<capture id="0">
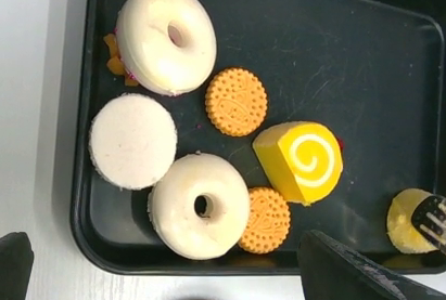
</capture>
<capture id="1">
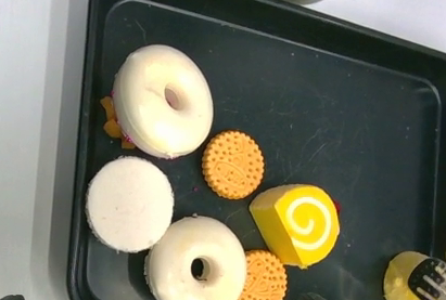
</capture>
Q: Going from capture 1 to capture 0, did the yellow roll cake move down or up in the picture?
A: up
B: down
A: A
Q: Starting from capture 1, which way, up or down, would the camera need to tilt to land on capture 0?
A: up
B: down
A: B
